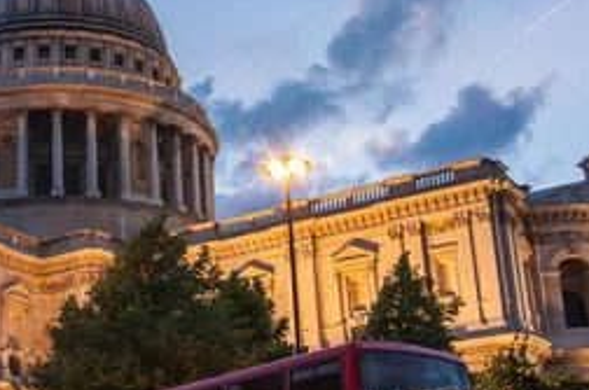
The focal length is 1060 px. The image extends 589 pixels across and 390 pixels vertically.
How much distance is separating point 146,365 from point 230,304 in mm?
5189

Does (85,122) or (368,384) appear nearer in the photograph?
(368,384)

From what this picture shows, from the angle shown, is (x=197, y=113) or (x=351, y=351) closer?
(x=351, y=351)

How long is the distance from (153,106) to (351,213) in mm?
25701

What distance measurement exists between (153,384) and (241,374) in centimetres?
1345

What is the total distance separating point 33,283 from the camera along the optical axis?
58.8 metres

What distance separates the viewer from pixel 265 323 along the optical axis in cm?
3966

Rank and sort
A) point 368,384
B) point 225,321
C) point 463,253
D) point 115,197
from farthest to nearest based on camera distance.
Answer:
point 115,197, point 463,253, point 225,321, point 368,384

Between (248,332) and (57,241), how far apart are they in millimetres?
26985

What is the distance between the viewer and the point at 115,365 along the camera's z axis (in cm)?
3163

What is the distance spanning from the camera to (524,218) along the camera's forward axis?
5420cm

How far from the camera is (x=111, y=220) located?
68.0m

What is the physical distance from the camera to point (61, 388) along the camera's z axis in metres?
31.4

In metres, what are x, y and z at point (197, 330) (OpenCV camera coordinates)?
(-3.01, 4.21, 32.59)

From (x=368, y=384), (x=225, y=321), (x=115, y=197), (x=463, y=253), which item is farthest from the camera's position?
(x=115, y=197)

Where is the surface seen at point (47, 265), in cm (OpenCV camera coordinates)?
(-1399, 397, 5883)

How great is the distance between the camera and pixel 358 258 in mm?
53112

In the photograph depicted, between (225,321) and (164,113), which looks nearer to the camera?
(225,321)

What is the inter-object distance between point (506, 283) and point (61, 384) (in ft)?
79.8

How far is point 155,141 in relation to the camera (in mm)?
74666

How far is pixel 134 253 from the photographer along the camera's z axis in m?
35.4

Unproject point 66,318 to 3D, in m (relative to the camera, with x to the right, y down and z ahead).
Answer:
(-7.50, 4.08, 34.13)

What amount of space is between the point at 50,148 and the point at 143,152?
22.0 ft
